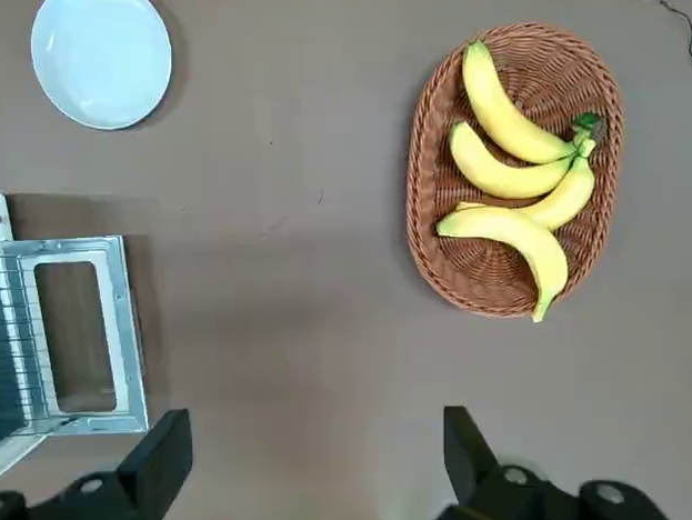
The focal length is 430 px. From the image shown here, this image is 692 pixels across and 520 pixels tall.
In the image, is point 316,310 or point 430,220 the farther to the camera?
point 316,310

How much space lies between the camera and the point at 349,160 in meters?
0.58

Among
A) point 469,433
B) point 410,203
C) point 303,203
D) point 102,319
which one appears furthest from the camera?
point 102,319

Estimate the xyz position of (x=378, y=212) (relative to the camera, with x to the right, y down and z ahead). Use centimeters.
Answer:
(4.4, -6.5, 59.3)

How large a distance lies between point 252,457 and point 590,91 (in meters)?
0.69

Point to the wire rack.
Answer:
(7, 346)

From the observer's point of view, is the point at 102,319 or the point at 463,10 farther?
the point at 102,319

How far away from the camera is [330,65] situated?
564 mm

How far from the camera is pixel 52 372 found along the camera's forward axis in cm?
65.1

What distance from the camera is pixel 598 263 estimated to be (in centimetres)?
59.4

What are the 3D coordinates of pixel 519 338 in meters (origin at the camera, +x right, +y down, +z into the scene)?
(0.248, 0.112, 0.615)

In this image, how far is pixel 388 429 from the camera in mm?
646

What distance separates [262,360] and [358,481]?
0.24m

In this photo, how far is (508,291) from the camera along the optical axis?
0.57 metres

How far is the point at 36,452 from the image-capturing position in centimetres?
68.5

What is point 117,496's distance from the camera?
9.1 centimetres

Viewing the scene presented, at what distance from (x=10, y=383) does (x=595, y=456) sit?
2.782 feet

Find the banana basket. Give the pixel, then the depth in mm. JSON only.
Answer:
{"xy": [515, 169], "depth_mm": 538}

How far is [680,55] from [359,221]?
18.12 inches
